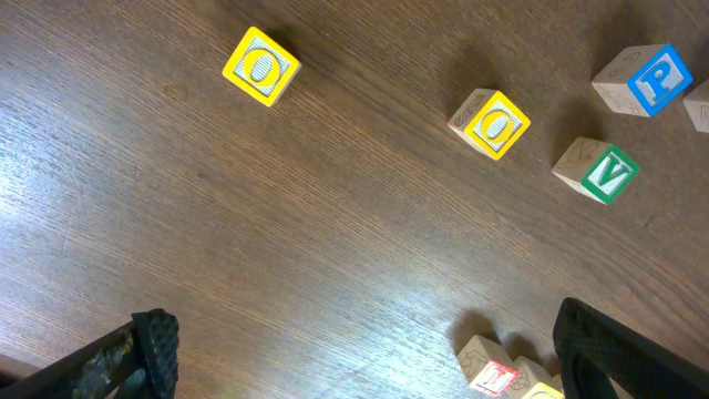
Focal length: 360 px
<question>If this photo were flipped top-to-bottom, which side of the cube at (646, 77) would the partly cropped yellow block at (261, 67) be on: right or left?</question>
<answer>left</answer>
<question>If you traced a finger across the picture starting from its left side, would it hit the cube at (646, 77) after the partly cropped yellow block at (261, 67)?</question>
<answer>yes</answer>
